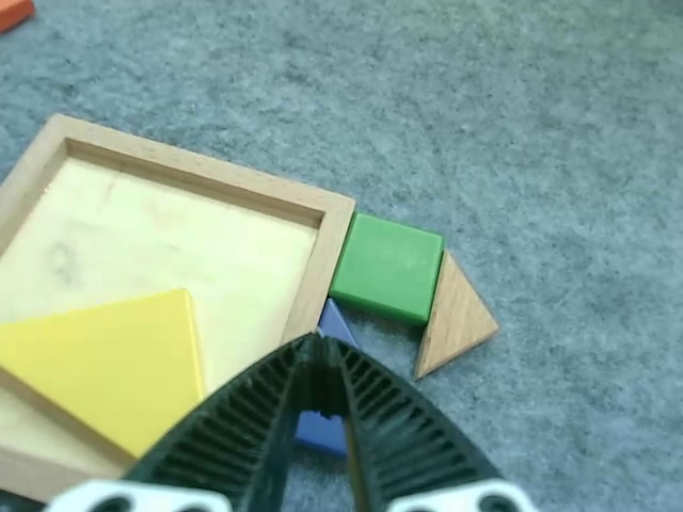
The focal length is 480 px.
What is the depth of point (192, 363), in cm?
15.2
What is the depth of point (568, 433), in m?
0.162
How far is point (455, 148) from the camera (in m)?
0.210
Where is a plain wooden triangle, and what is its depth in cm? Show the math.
Location: (454, 315)
Opposite edges: (430, 314), (497, 331)
Size in the image = √((497 − 430)² + (331 − 314)²) = 69 px
Physical size ≈ 2.4 cm
Depth = focal length × physical size / size in the image = 480 × 2.4 / 69 = 16.7 cm
